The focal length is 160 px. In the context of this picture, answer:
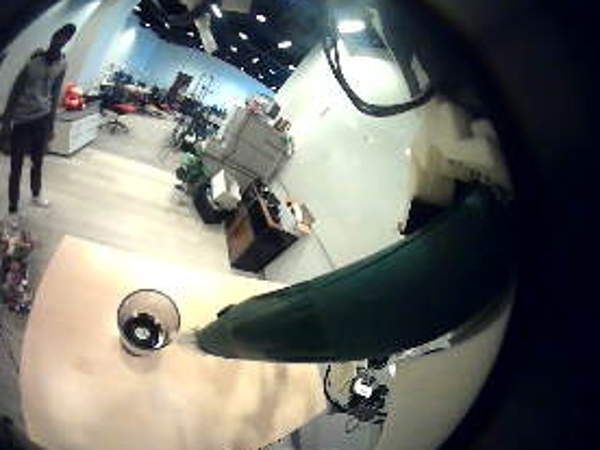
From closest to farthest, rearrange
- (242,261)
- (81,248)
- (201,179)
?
(81,248)
(242,261)
(201,179)

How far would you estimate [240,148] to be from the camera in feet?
6.202

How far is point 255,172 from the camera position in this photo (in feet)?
7.204

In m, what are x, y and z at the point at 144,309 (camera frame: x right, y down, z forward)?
(-0.343, 0.201, 0.224)

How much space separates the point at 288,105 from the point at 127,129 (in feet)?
10.796

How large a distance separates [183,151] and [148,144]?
787 millimetres

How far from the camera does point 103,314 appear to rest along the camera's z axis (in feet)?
0.563

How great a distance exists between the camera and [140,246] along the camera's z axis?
0.915m

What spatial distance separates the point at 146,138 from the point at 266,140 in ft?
8.675

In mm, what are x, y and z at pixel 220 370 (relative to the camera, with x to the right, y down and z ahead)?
(-209, 484, 363)

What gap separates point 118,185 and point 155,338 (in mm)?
1979

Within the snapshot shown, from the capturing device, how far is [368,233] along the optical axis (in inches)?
53.01

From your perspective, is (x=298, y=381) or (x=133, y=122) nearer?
(x=298, y=381)

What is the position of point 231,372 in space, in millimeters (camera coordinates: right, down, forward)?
(-179, 507, 387)

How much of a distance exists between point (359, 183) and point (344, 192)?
6.38 inches

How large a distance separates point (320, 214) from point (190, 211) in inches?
60.73

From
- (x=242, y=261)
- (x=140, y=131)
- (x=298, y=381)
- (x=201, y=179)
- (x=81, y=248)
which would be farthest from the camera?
(x=140, y=131)

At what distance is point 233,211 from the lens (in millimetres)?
2022

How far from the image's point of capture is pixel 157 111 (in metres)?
3.342

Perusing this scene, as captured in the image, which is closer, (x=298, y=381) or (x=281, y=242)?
(x=298, y=381)

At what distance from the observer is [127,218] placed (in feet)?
3.088

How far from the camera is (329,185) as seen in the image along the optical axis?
1.742m

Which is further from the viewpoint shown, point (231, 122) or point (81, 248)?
point (231, 122)
